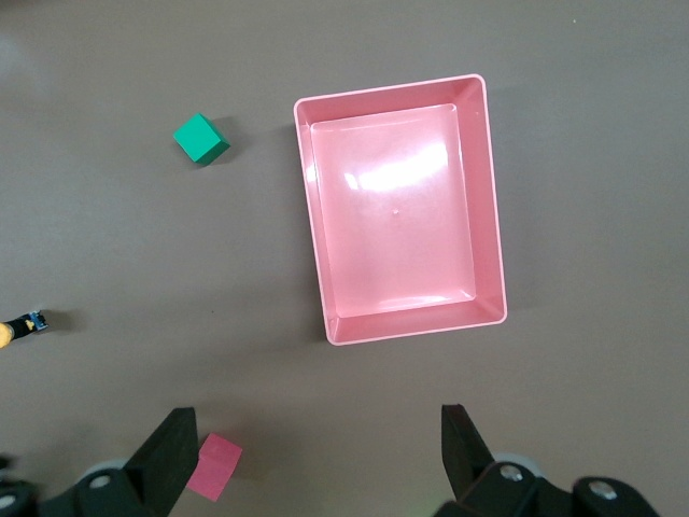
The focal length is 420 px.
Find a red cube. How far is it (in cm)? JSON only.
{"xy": [216, 466], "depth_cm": 63.1}
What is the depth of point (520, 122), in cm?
61.5
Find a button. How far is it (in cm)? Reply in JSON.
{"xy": [19, 329], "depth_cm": 61.2}
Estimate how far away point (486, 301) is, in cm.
60.8
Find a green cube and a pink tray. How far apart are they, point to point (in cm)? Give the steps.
Green cube: pixel (201, 139), depth ≈ 57.3 cm
Pink tray: pixel (490, 215), depth ≈ 55.5 cm
Offset across the image ≈ 40.6 cm
Depth offset = 57.3 − 55.5 = 1.8 cm
Distance = √(offset across the image² + depth offset²) = √(40.6² + 1.8²) = 40.6 cm
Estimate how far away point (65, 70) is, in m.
0.612
